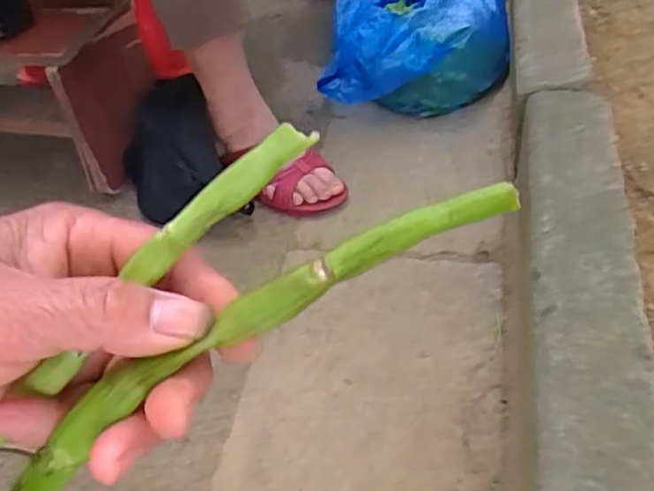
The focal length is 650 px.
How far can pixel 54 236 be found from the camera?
20.1 cm

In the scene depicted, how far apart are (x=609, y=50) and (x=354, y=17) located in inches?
15.91

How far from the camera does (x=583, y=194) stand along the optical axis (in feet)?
1.991

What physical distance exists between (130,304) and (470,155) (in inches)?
29.51

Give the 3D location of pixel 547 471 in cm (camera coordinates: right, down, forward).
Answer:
(14.8, 15.2, 43.9)

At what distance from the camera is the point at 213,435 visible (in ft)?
2.030

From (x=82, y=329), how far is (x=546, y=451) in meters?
0.367

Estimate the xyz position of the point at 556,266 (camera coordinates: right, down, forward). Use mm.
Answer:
(198, 18, 558)

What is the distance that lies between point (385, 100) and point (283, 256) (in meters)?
0.320

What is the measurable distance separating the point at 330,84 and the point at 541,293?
0.535m

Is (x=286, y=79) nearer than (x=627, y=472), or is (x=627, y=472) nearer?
(x=627, y=472)

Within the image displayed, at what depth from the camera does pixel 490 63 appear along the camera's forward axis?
94.2 cm

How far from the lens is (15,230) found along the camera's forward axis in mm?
197

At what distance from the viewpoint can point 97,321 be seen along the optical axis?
0.590 feet

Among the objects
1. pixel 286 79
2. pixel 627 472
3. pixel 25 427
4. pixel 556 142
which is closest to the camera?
pixel 25 427

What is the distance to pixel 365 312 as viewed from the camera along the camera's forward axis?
2.301 ft

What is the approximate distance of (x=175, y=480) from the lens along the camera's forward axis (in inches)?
23.20

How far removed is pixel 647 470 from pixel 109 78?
76.5 cm

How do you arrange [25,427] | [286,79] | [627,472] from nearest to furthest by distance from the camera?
[25,427] < [627,472] < [286,79]

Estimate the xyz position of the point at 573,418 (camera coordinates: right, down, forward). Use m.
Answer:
(0.174, 0.122, 0.459)

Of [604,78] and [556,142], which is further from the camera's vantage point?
[604,78]

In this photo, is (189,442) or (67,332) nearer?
(67,332)

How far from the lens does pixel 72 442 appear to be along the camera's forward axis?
0.197 meters
